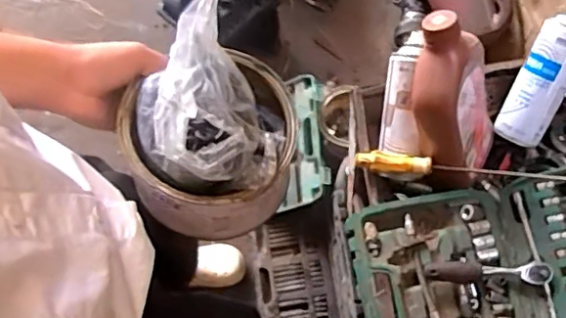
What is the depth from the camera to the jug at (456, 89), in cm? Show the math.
Edge pixels: (439, 9), (459, 188)
Physical size across the view: about 21.9 cm
Size in pixels = sqrt((459 - 439)^2 + (188 - 9)^2) = 180 px
Focal length: about 570 px
Depth = focal length * physical size / size in pixels = 570 * 21.9 / 180 = 69.3 cm
